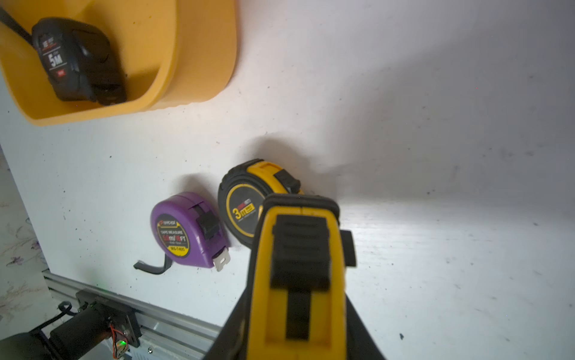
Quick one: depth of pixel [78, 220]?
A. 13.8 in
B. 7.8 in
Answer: A. 13.8 in
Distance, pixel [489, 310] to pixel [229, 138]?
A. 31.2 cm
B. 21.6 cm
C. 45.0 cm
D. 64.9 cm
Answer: B. 21.6 cm
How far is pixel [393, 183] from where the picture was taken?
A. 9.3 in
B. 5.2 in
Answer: B. 5.2 in
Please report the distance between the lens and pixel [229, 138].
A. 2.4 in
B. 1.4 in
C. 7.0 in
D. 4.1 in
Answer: C. 7.0 in
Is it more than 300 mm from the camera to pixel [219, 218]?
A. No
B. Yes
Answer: A. No
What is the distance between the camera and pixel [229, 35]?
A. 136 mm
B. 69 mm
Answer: A. 136 mm
